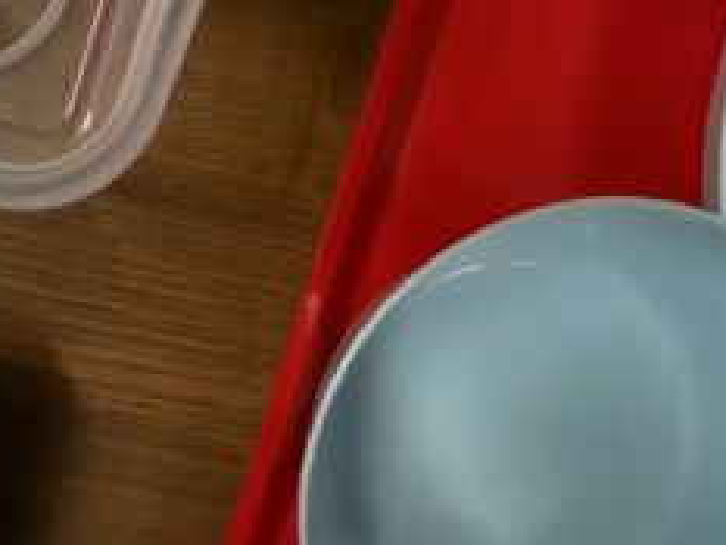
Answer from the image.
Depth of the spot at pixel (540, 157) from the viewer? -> about 9.9 inches
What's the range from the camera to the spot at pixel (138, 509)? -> about 9.3 inches
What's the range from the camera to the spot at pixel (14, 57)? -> about 8.5 inches
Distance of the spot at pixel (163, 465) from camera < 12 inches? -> yes
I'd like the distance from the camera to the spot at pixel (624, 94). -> about 10.0 inches
